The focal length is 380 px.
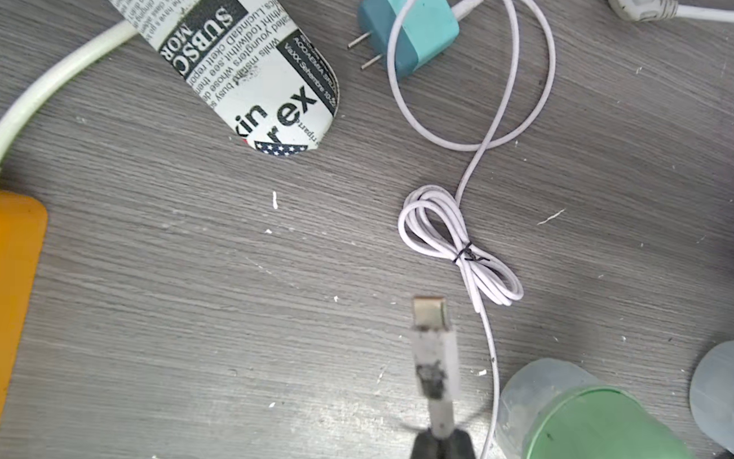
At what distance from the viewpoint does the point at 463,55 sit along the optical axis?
0.243 metres

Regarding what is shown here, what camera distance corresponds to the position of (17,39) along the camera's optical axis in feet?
0.738

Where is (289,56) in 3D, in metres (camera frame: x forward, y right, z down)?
(0.199, -0.036, -0.080)

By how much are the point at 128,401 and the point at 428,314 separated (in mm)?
232

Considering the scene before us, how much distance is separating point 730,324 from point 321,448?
0.344 meters

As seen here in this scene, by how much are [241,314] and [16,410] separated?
11.8cm

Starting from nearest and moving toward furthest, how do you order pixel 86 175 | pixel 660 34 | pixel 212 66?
pixel 212 66 → pixel 86 175 → pixel 660 34

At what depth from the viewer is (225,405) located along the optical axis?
0.244 meters

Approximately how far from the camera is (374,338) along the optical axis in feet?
0.818

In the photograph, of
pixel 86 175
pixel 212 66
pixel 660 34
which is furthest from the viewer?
pixel 660 34

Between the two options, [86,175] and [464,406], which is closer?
[86,175]

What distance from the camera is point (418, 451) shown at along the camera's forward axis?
8.4cm

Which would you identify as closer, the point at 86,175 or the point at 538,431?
the point at 538,431

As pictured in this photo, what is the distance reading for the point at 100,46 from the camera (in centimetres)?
22.2

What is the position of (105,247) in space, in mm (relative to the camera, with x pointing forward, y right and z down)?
(235, -138, 10)

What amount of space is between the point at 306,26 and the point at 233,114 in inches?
2.94

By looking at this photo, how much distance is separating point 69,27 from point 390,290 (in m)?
0.213

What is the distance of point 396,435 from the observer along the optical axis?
0.832ft

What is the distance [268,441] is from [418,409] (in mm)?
96

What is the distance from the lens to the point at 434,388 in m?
0.077

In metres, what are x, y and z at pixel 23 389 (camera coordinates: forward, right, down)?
(0.236, -0.179, 0.081)

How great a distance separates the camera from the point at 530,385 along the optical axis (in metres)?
0.228
